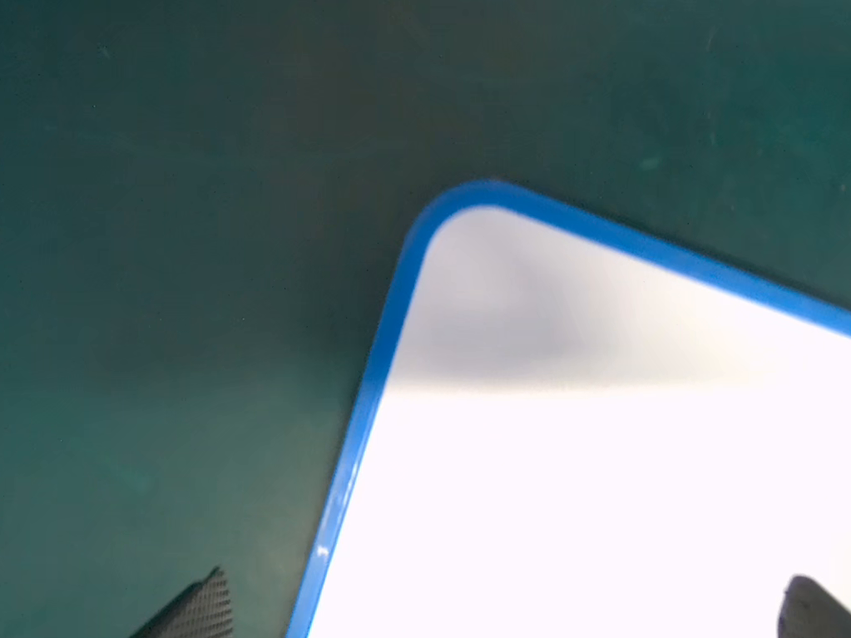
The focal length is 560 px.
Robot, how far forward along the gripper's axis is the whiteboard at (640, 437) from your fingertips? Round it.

0.05 meters

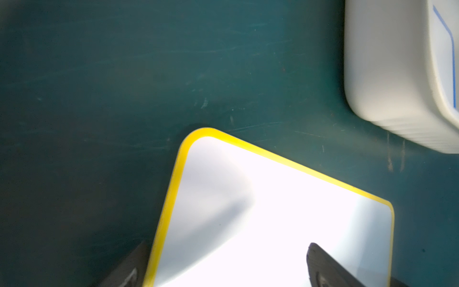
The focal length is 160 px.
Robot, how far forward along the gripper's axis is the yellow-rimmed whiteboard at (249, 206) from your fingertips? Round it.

0.03 meters

